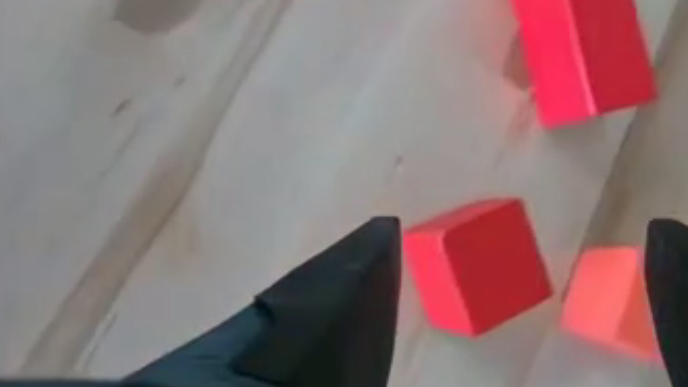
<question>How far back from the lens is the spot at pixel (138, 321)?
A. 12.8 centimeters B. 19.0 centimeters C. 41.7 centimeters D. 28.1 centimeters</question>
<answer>B</answer>
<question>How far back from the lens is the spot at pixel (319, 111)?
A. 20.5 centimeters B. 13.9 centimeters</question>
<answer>A</answer>
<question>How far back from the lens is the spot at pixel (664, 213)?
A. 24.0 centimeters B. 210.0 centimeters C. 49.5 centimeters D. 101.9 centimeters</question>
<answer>A</answer>
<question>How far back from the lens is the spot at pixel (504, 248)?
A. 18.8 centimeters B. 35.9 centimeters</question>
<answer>A</answer>
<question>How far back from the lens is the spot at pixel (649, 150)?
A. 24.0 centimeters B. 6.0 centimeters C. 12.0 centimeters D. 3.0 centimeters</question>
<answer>A</answer>
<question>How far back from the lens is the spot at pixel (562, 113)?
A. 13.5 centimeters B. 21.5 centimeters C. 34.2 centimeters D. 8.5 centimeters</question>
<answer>B</answer>
